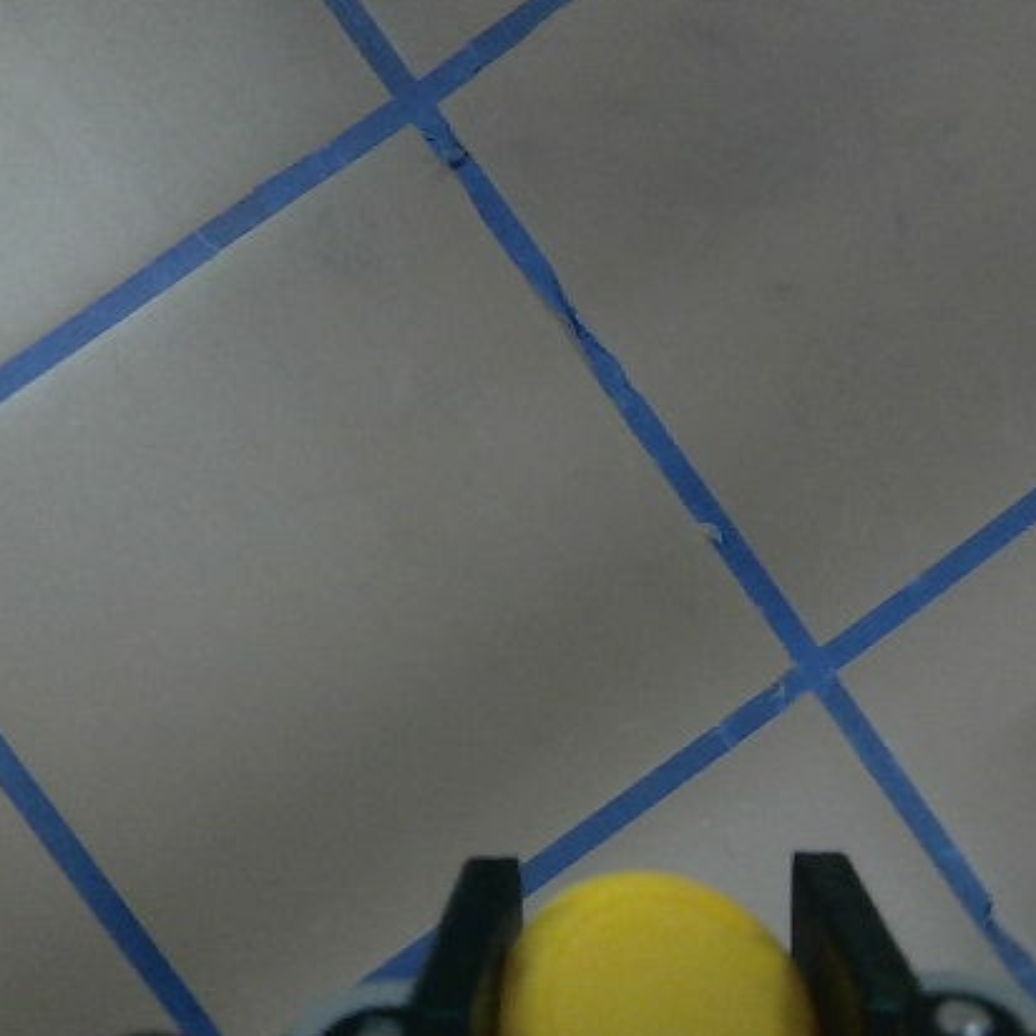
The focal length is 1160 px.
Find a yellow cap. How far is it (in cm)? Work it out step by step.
Pixel: (650, 997)
Edge pixels: (504, 990), (803, 990)
Apparent size = 803 - 504 = 299 px
Real size ≈ 3.5 cm
Depth = focal length * real size / apparent size = 1160 * 3.5 / 299 = 13.6 cm
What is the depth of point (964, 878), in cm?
40.8
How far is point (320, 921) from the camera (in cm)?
39.3
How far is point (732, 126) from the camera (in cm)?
40.2
